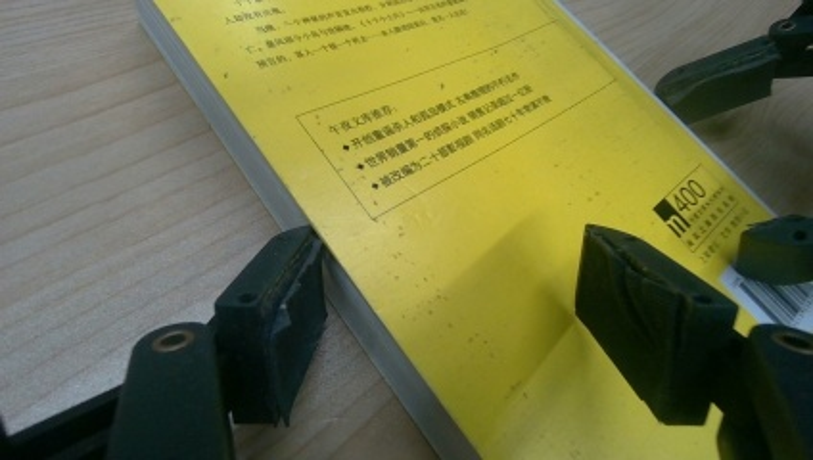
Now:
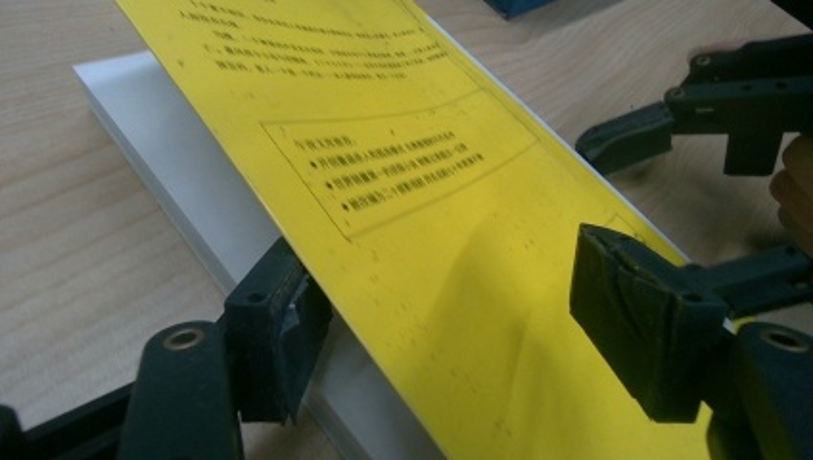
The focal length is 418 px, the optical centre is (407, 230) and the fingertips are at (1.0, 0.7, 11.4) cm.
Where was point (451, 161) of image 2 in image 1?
[510, 108]
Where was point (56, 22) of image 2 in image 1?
out of view
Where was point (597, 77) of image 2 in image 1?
[681, 17]
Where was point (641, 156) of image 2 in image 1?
[734, 102]
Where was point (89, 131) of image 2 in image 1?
[139, 45]
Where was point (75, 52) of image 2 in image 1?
out of view
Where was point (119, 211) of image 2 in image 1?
[170, 129]
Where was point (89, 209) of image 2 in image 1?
[140, 125]
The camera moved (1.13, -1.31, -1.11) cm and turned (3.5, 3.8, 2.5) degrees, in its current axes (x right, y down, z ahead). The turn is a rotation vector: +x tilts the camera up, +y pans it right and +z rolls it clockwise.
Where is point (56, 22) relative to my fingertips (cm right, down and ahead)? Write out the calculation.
In image 1: out of view, so can't triangulate
Depth ≈ 15.5 cm
Right of the camera = (x - centre x) · depth / focal length = (56 - 407) · 15.5 / 418 = -13.0 cm
Down from the camera = (y - centre y) · depth / focal length = (22 - 230) · 15.5 / 418 = -7.7 cm
From the fingertips = (right, down, depth) - fingertips = (-13.0, -7.7, 15.5) - (1.0, 0.7, 11.4) = (-14.0, -8.4, 4.1) cm
Is that point where the fingertips would close? no
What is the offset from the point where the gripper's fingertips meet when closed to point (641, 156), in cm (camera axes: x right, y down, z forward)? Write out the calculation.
In image 1: (734, 102)
Lens distortion: small
Corrected for the turn = (734, 102) rotated by (-3.5, -3.8, -2.5) degrees = (682, 122)
Disparity in x = 682 - 641 = 41 px
Pixels from centre = 682 - 407 = 275 px
Depth = (focal length · move right - pixels from centre · move ahead) / disparity = (418 · 1.13 - 275 · (-1.11)) / 41 = (472.34 - (-305.25)) / 41 = 777.59 / 41 = 19.0 cm
Right of the camera = (x - centre x) · depth / focal length = (641 - 407) · 19.0 / 418 = 10.6 cm
Down from the camera = (y - centre y) · depth / focal length = (156 - 230) · 19.0 / 418 = -3.4 cm
From the fingertips = (right, down, depth) - fingertips = (10.6, -3.4, 19.0) - (1.0, 0.7, 11.4) = (9.6, -4.1, 7.6) cm
Is that point where the fingertips would close? no
